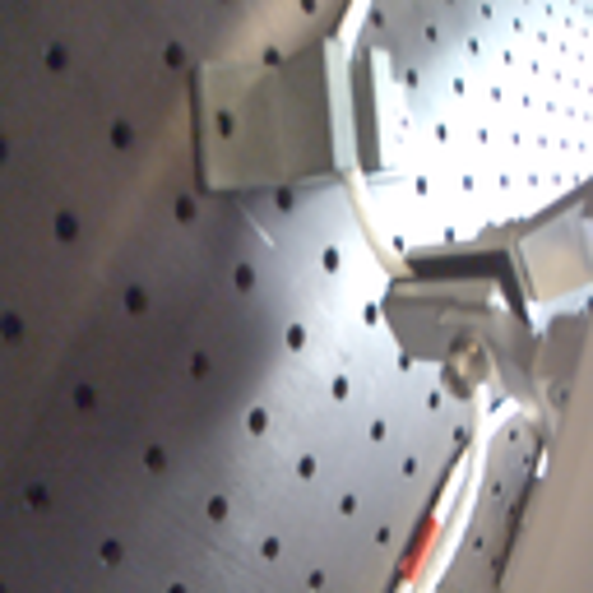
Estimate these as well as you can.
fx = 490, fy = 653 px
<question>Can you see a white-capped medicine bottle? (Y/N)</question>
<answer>N.</answer>
<question>At which pixel can you see a metal fixture, and how far away, in m?</question>
<answer>(289, 118), 0.148 meters</answer>
